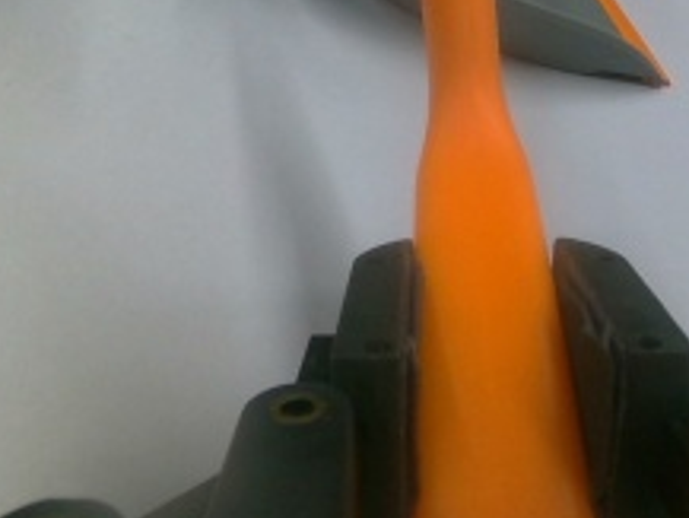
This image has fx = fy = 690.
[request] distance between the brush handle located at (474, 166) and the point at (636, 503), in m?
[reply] 0.049 m.
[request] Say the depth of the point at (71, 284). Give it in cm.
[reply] 17.2 cm.
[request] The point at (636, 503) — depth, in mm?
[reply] 75 mm.
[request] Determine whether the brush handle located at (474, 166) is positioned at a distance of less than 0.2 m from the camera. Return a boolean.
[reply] True
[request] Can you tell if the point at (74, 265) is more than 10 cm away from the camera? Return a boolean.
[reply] True
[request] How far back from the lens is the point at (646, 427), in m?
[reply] 0.072 m.
